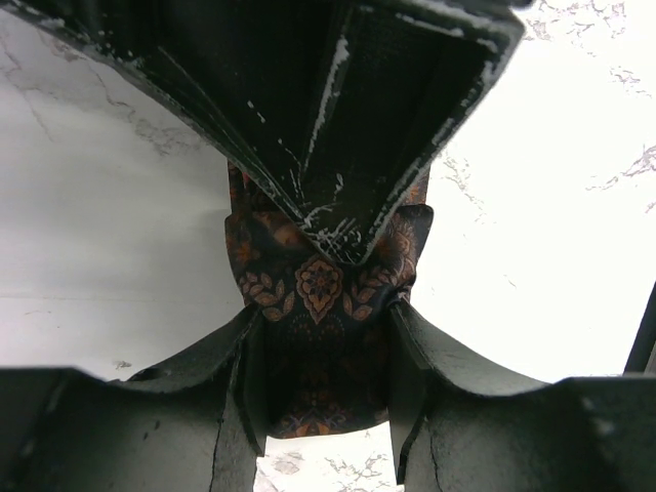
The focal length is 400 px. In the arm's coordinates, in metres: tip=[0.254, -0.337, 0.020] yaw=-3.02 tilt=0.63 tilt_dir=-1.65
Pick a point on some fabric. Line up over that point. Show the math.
Fabric: at (322, 304)
Where the gripper would land: (329, 297)
Gap right in the image ~ -0.007 m
Gap up in the image ~ 0.012 m
Image right, in the arm's axes = (cos(yaw), sin(yaw)) = (cos(-3.02), sin(-3.02)) = (-0.993, -0.121)
Image up, in the arm's axes = (-sin(yaw), cos(yaw)) = (0.121, -0.993)
Move = gap right * image right + gap up * image up = -0.007 * (-0.993, -0.121) + 0.012 * (0.121, -0.993) = (0.008, -0.011) m
Target = tip + move = (0.254, -0.337) + (0.008, -0.011) = (0.262, -0.348) m
Distance to move = sqrt(0.008**2 + (-0.011)**2) = 0.014 m
Already lined up (within 0.02 m)? 0.014 < 0.02, so yes
